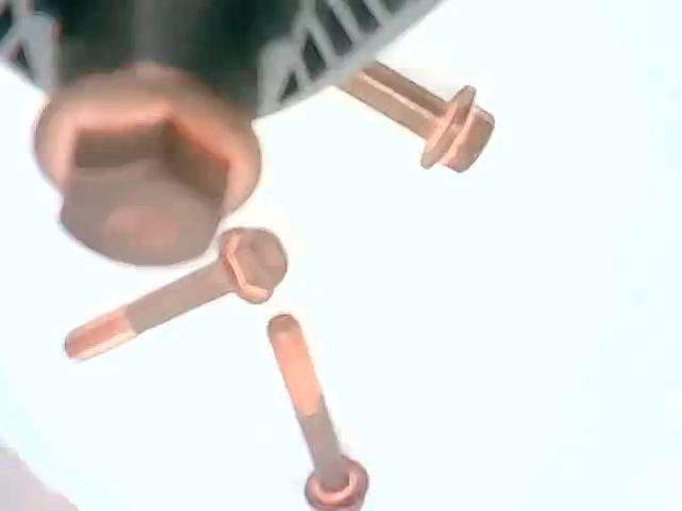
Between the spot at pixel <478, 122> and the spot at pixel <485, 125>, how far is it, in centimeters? Roughly 0.2 cm.
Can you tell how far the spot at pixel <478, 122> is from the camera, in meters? It's roughly 0.106 m from the lens.
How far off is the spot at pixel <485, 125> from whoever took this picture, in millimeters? The spot at pixel <485, 125> sits about 107 mm away.
